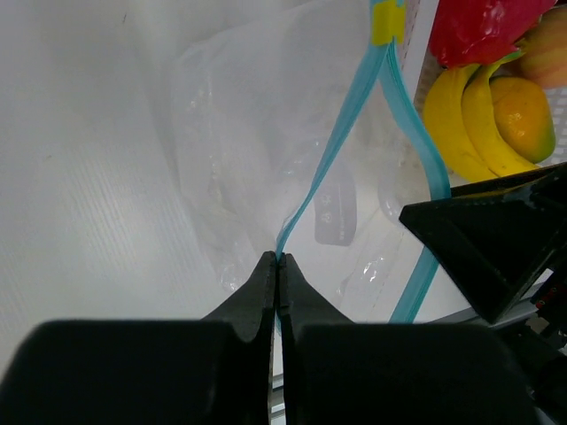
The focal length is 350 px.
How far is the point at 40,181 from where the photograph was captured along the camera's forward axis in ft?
0.959

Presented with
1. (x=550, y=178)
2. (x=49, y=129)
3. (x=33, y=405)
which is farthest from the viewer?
(x=49, y=129)

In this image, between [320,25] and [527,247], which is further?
[320,25]

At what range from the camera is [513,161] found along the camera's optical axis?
317mm

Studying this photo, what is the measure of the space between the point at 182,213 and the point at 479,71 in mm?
309

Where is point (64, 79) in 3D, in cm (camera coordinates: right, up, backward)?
(-17.9, 11.1, -27.7)

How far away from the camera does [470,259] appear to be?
6.77 inches

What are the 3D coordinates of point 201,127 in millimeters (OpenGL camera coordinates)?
(-76, 81, -315)

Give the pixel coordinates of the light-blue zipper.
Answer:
[332,150]

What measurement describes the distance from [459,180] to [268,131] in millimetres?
229

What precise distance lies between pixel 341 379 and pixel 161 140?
0.313 m

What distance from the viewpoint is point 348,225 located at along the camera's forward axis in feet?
1.249

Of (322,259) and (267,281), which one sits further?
(322,259)

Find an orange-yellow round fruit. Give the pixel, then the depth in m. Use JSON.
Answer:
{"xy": [523, 116], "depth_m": 0.320}

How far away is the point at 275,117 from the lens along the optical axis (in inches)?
13.01

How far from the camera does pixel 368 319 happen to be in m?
0.426

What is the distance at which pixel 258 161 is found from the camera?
337 mm

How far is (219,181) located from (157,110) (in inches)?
3.26

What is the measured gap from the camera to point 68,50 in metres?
0.273
